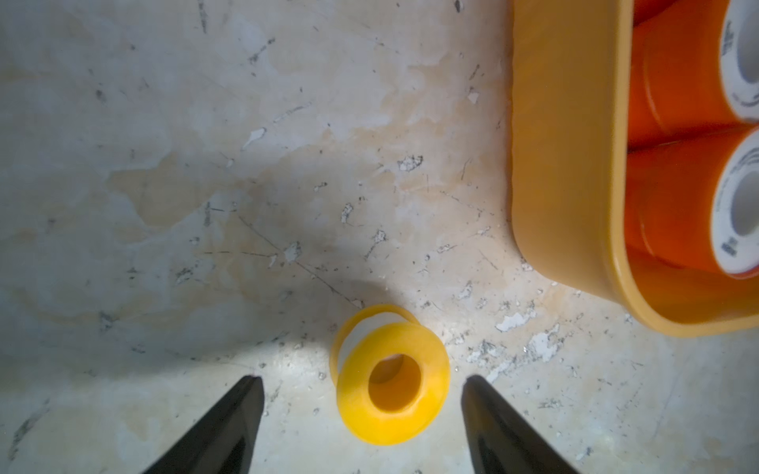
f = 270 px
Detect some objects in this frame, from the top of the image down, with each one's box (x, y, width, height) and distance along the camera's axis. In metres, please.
1. yellow plastic bin: [512, 0, 247, 337]; 0.107 m
2. yellow spool: [330, 304, 120, 141]; 0.137 m

